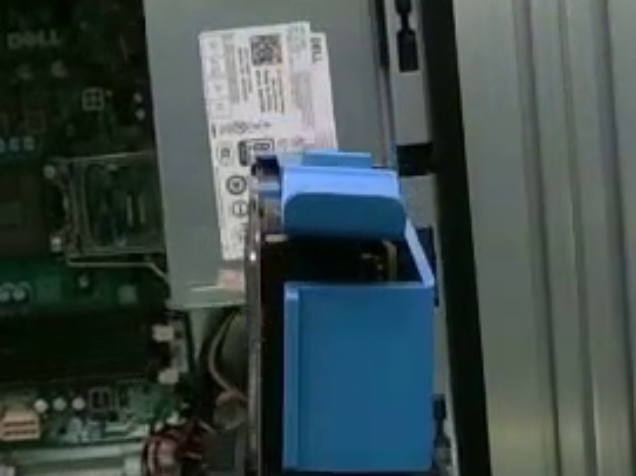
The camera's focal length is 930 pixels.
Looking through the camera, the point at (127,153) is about 44 cm away.
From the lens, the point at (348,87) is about 31 cm away.
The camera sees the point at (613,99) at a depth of 48 cm.
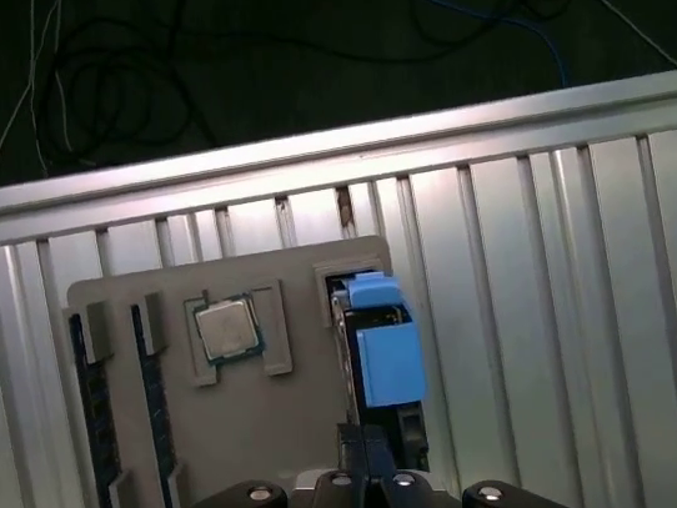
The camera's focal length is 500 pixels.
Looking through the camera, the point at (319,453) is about 31 cm away.
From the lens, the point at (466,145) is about 32 cm away.
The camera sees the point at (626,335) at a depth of 32 cm.
